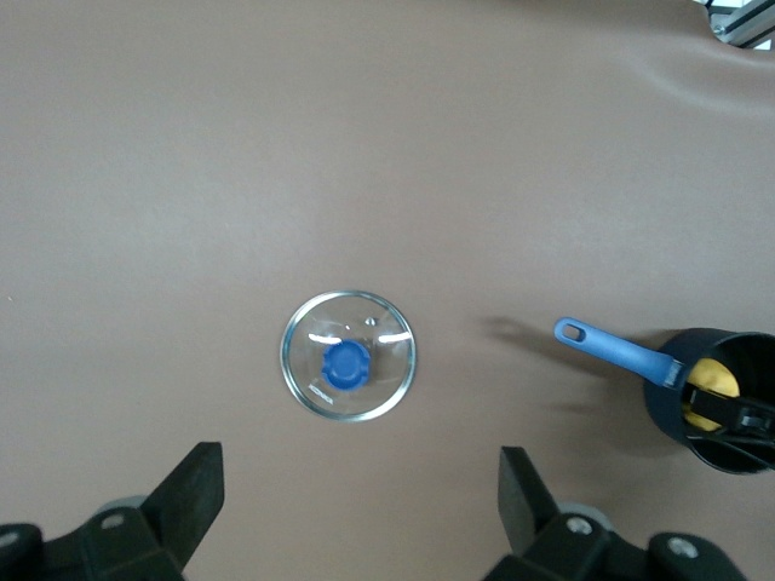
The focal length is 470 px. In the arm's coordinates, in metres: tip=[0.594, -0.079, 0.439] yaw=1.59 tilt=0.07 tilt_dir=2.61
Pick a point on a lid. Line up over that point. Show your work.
Lid: at (348, 354)
Going straight down, the gripper lands at: (372, 334)
Gap right in the image ≈ -0.028 m
Gap up in the image ≈ -0.017 m
Image right, in the arm's axes = (cos(yaw), sin(yaw)) = (cos(1.59), sin(1.59)) = (-0.019, 1.000)
Image up, in the arm's axes = (-sin(yaw), cos(yaw)) = (-1.000, -0.019)
Move = gap right × image right + gap up × image up = -0.028 × (-0.019, 1.000) + (-0.017) × (-1.000, -0.019) = (0.018, -0.028) m
New position = tip + move = (0.594, -0.079) + (0.018, -0.028) = (0.612, -0.107) m
Length of the move = √(0.018² + (-0.028)²) = 0.033 m
Already lined up (within 0.02 m)? 0.033 ≥ 0.02, so no
